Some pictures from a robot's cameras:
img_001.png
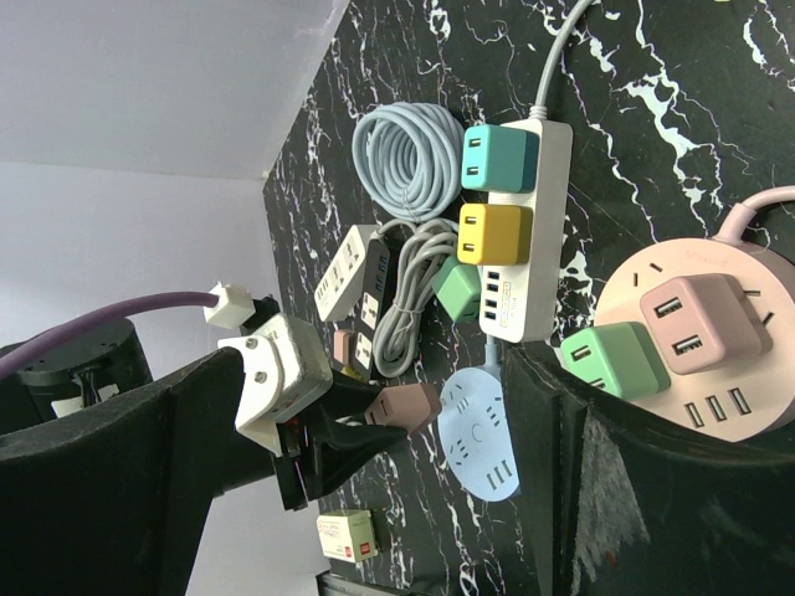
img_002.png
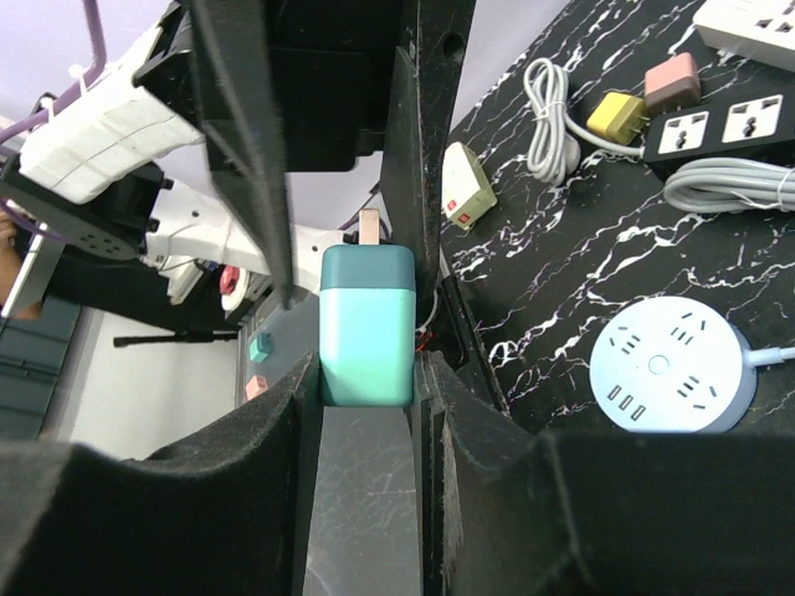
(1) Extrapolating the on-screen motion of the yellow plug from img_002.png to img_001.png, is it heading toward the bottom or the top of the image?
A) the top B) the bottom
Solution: B)
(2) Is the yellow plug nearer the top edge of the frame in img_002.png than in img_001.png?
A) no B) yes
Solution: B)
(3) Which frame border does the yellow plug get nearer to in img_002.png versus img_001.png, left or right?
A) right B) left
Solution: A)
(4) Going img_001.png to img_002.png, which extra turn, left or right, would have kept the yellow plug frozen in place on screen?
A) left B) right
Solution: B)
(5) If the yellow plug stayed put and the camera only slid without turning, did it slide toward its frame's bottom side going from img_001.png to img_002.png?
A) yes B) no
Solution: A)
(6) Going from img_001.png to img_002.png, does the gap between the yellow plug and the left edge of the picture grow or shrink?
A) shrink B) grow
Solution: B)
